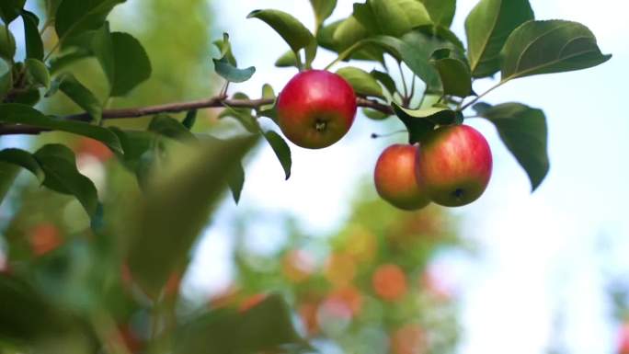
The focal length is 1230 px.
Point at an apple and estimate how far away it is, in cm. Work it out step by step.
Pixel: (454, 165)
Edges: (448, 206), (461, 125)
Size in the image = √((461 − 448)² + (206 − 125)²) = 82 px
Real size ≈ 6.8 cm
Distance from the camera = focal length × real size ÷ size in the image = 1230 × 6.8 ÷ 82 = 102.0 cm
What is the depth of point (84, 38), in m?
1.08
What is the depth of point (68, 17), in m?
1.02
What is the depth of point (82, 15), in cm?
102.4
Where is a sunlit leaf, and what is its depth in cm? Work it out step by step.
Pixel: (550, 49)
Edges: (502, 54), (611, 55)
Size in the image = √((611 − 502)² + (55 − 54)²) = 109 px
Real size ≈ 8.8 cm
Distance from the camera = focal length × real size ÷ size in the image = 1230 × 8.8 ÷ 109 = 99.3 cm
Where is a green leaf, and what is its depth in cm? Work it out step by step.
Pixel: (191, 213)
Edges: (136, 279), (230, 140)
Size in the image = √((230 − 136)² + (279 − 140)²) = 168 px
Real size ≈ 7.5 cm
Distance from the camera = focal length × real size ÷ size in the image = 1230 × 7.5 ÷ 168 = 54.9 cm
